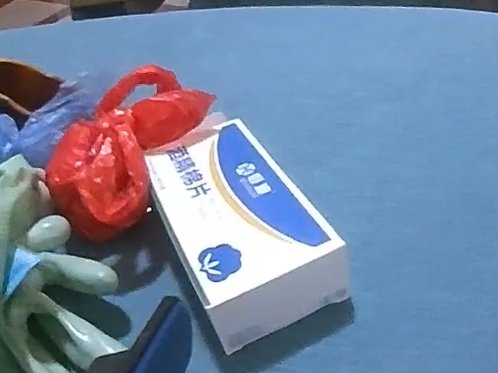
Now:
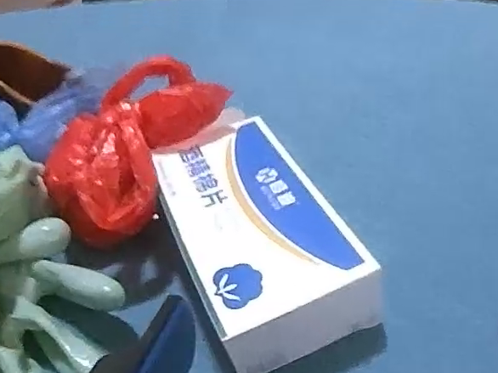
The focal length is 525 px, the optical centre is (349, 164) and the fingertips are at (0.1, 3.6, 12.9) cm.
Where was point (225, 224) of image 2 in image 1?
[209, 212]
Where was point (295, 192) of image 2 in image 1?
[270, 182]
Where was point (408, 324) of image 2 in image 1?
[376, 298]
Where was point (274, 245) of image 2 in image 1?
[251, 228]
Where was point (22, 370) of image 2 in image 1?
[29, 349]
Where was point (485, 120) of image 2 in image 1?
[450, 118]
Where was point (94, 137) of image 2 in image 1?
[92, 141]
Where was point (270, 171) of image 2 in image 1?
[249, 165]
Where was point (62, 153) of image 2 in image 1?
[62, 157]
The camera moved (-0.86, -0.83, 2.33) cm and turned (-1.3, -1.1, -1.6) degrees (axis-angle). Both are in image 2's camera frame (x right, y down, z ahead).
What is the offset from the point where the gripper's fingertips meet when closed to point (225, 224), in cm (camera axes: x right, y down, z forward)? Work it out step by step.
Same point in image 1: (209, 212)
Lens distortion: small
Without the rotation = (209, 212) rotated by (1.3, 1.1, 1.6) degrees = (219, 196)
Shift in y = 196 - 224 = -28 px
Pixels from centre = 196 - 164 = 32 px
Depth = (focal length × move down - pixels from centre × move ahead) / shift = (525 × (-0.83) - 32 × 2.33) / (-28) = (-435.75 - 74.56) / (-28) = -510.31 / (-28) = 18.2 cm
Right of the camera ≈ -4.4 cm
Down from the camera ≈ 2.2 cm
Offset = (right, down, depth) - fingertips = (-4.4, 2.2, 18.2) - (0.1, 3.6, 12.9) = (-4.5, -1.4, 5.3) cm
If I closed now, would that point be between the fingertips? no
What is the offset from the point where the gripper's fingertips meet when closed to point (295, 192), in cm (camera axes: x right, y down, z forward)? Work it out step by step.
Same point in image 1: (270, 182)
Lens distortion: small
Without the rotation = (270, 182) rotated by (1.3, 1.1, 1.6) degrees = (280, 168)
Shift in y = 168 - 192 = -24 px
Pixels from centre = 168 - 164 = 4 px
Depth = (focal length × move down - pixels from centre × move ahead) / shift = (525 × (-0.83) - 4 × 2.33) / (-24) = (-435.75 - 9.32) / (-24) = -445.07 / (-24) = 18.5 cm
Right of the camera = (x - centre x) × depth / focal length = (295 - 349) × 18.5 / 525 = -1.9 cm
Down from the camera = (y - centre y) × depth / focal length = (192 - 164) × 18.5 / 525 = 1.0 cm
Offset = (right, down, depth) - fingertips = (-1.9, 1.0, 18.5) - (0.1, 3.6, 12.9) = (-2.0, -2.6, 5.6) cm
If I closed now, would that point be between the fingertips? no
